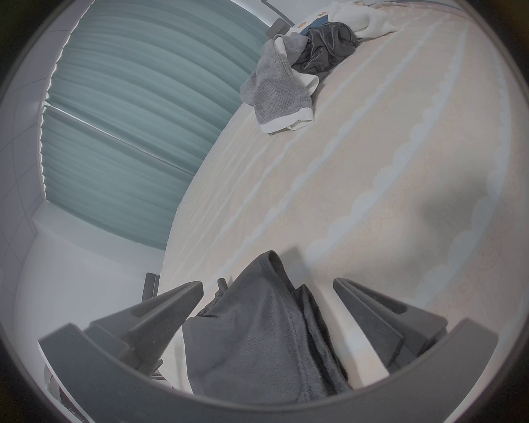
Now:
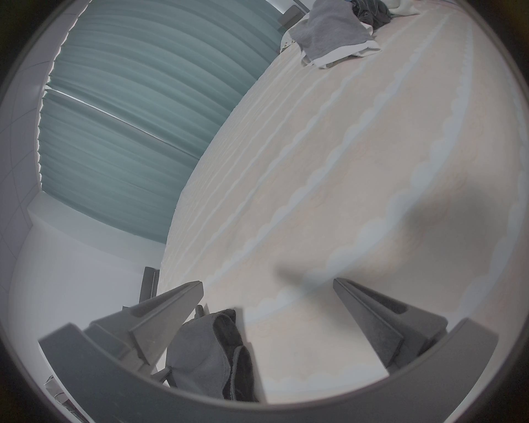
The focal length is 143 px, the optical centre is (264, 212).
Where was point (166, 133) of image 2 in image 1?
[162, 151]
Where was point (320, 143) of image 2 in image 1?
[233, 239]
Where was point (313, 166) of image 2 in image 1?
[227, 256]
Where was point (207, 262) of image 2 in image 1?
hidden
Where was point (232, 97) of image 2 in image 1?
[222, 115]
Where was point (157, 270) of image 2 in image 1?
[158, 276]
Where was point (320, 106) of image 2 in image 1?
[244, 197]
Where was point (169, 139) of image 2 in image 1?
[165, 156]
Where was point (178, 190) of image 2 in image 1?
[175, 202]
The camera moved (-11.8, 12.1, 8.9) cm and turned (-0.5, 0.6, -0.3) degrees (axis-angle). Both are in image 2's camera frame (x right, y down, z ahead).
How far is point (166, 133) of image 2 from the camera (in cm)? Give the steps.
Same point in image 1: (162, 151)
Lens distortion: too large to triangulate
Depth by eye ≈ 113.0 cm
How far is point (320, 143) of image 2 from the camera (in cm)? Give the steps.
Same point in image 1: (233, 239)
Lens distortion: too large to triangulate
Depth by eye ≈ 14.6 cm
